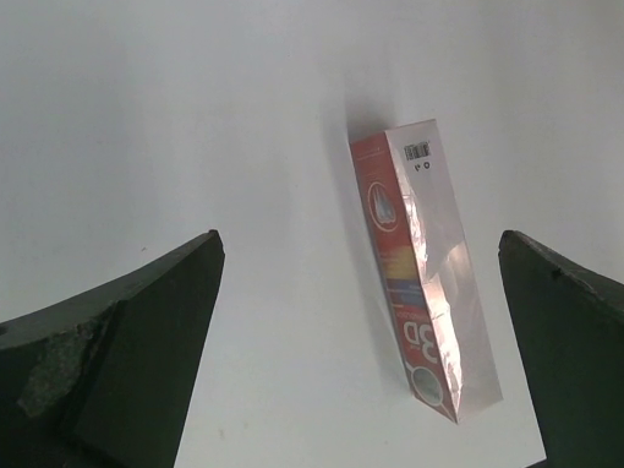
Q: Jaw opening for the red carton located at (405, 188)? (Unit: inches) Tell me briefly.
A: To fit around the red carton located at (405, 188), the fingers should spread 2.5 inches.
